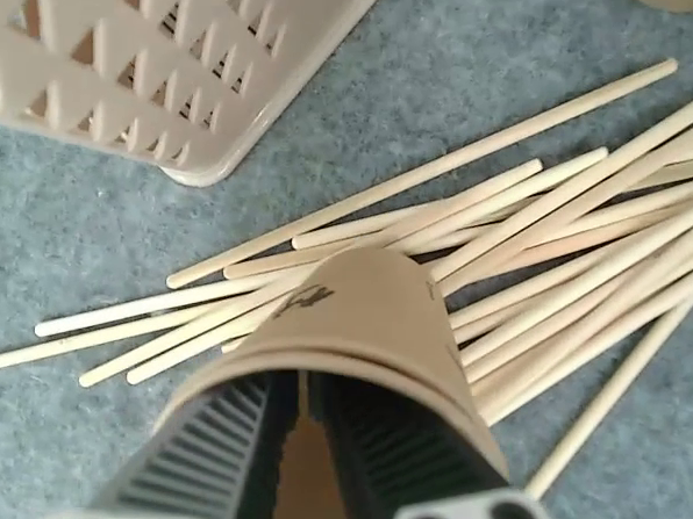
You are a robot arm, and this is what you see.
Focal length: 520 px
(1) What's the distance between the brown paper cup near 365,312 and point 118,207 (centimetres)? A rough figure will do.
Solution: 14cm
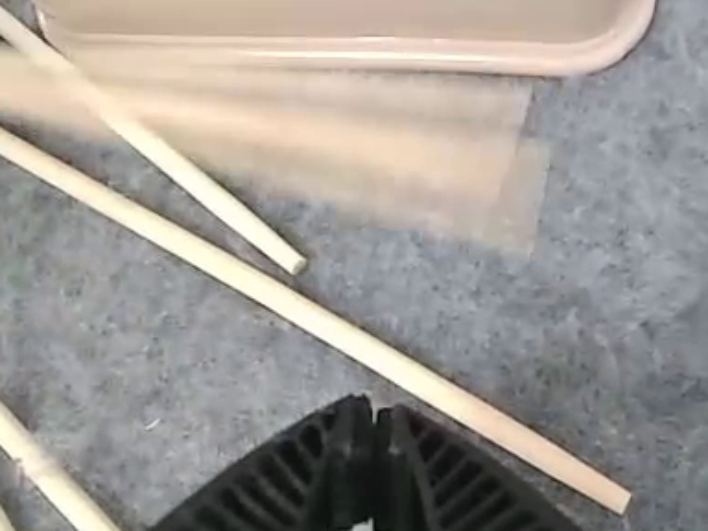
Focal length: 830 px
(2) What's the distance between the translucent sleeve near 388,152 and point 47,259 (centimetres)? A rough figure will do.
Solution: 8cm
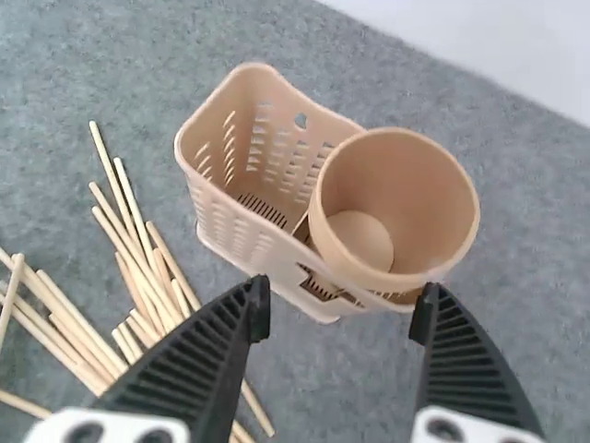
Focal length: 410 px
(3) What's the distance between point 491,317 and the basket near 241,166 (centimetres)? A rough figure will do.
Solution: 26cm
